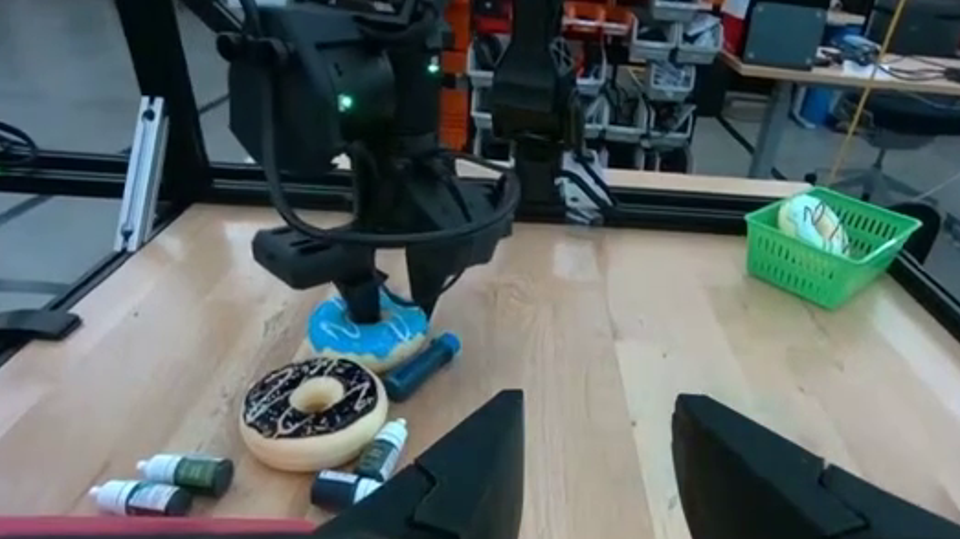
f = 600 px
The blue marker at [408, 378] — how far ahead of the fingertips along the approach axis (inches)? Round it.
approx. 10 inches

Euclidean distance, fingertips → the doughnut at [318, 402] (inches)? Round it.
approx. 11 inches

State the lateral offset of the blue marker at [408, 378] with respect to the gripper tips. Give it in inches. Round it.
4 inches to the left

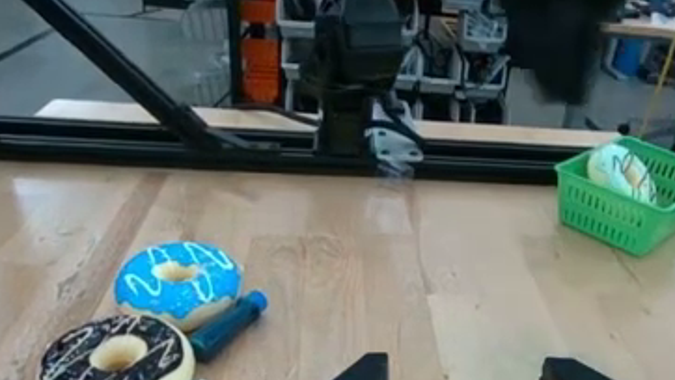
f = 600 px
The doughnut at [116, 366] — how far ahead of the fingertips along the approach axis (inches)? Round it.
approx. 8 inches

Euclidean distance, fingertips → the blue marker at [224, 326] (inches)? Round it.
approx. 12 inches

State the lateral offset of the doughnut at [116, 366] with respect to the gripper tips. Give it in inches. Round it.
7 inches to the left

